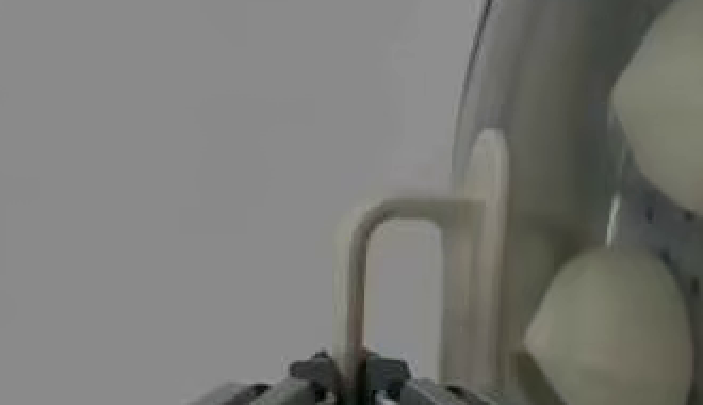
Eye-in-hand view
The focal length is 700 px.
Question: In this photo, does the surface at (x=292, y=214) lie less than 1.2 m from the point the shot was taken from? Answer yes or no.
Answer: yes

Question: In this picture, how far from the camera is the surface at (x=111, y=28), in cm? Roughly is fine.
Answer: 50 cm

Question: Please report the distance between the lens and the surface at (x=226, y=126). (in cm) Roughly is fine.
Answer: 51 cm

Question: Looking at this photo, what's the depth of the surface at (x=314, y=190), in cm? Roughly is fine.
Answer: 51 cm

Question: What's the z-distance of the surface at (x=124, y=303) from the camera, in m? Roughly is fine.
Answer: 0.50 m

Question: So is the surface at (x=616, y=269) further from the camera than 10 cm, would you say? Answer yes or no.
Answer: yes

